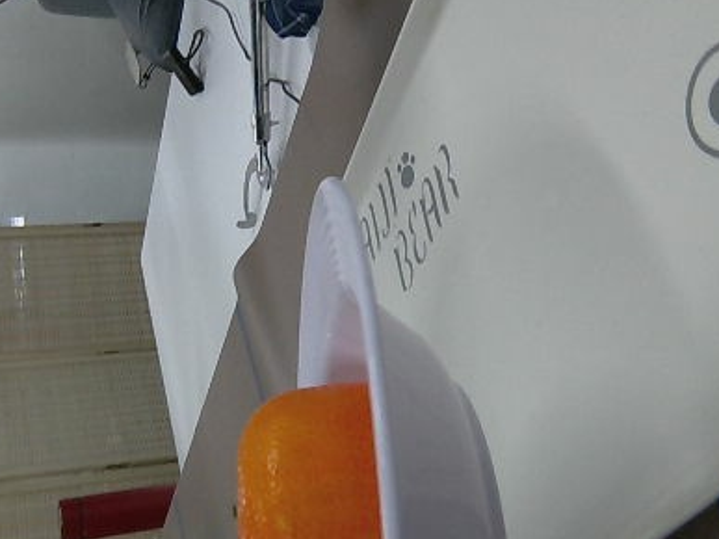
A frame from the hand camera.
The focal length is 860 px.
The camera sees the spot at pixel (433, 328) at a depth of 44.2 cm.
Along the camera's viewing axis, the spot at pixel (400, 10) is 45.9 cm out.
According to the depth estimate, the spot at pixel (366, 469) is 18.8 cm from the camera.
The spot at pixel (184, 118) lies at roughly 135.9 cm from the camera.
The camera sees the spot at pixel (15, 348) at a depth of 217.1 cm.
